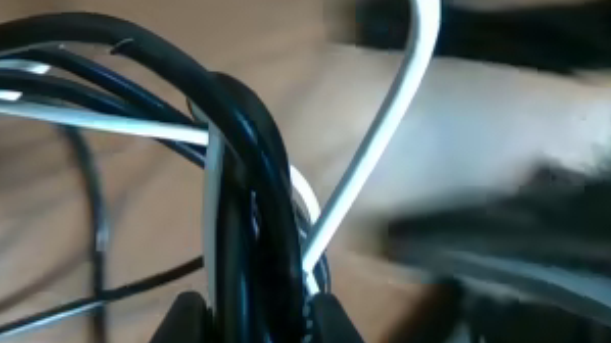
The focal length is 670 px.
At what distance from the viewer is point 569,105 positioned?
686 mm

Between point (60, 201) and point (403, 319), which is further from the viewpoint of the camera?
point (403, 319)

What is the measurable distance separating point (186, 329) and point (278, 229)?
0.017m

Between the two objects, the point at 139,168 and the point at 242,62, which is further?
the point at 242,62

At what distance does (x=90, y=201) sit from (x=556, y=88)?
0.522 m

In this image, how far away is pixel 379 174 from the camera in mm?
412

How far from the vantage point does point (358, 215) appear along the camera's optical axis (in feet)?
1.302

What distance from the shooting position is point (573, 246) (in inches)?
4.12

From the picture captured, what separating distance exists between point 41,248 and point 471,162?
1.161ft

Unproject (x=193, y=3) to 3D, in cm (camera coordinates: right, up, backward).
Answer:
(-4.9, 7.3, -28.1)

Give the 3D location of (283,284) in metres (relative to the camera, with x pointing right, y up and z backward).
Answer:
(-0.003, -0.014, -0.084)

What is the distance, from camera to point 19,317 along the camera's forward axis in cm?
23.3

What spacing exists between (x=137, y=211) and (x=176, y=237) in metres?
0.026

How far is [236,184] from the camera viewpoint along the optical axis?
3.52 inches

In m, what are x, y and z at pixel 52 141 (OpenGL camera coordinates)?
(-0.092, 0.011, -0.235)

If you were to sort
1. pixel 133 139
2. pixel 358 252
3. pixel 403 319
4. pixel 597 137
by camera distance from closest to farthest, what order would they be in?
pixel 133 139 < pixel 358 252 < pixel 403 319 < pixel 597 137

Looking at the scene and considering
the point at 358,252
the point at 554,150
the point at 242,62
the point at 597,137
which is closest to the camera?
the point at 242,62

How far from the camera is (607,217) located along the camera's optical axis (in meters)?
0.105

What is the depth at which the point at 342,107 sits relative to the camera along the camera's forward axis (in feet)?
1.232

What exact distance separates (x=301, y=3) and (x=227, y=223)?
27.0 centimetres

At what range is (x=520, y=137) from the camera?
587mm

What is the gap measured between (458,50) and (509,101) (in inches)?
17.20

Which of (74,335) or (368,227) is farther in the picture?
(368,227)
